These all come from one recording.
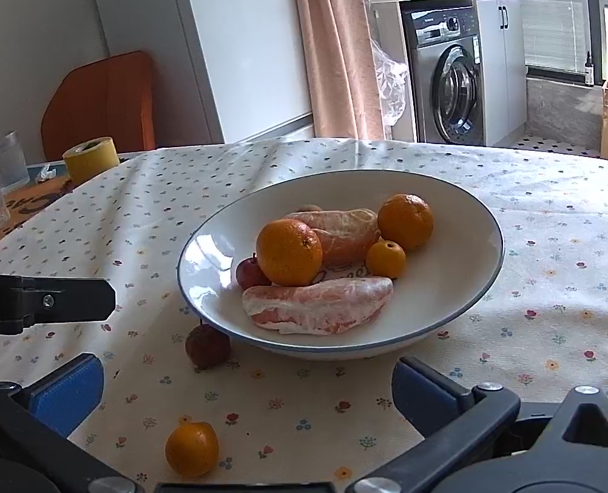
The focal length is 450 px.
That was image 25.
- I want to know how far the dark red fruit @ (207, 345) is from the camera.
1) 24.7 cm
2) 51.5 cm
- 1
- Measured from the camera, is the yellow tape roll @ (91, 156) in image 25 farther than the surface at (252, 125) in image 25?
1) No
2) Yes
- 1
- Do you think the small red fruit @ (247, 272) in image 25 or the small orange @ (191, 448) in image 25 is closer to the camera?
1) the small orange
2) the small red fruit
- 1
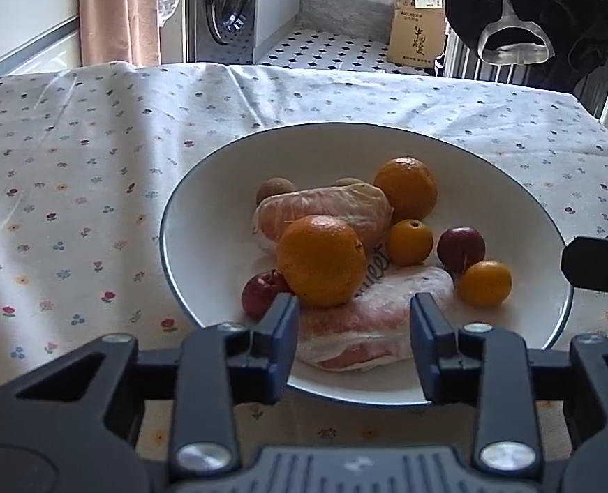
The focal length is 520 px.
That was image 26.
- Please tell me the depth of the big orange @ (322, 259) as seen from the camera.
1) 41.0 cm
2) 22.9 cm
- 2
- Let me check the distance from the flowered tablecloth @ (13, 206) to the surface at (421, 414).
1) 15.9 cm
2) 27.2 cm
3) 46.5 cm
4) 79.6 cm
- 2
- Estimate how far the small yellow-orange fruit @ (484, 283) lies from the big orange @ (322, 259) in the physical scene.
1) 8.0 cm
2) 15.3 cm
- 1
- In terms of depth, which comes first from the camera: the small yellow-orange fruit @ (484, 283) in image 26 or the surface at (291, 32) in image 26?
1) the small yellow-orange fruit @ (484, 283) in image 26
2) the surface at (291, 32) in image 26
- 1
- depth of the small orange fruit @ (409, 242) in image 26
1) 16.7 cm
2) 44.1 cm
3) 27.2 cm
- 3
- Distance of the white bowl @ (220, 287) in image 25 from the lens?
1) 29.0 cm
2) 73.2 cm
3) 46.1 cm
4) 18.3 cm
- 1
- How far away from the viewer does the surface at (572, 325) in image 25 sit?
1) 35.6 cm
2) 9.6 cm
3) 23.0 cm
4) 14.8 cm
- 3
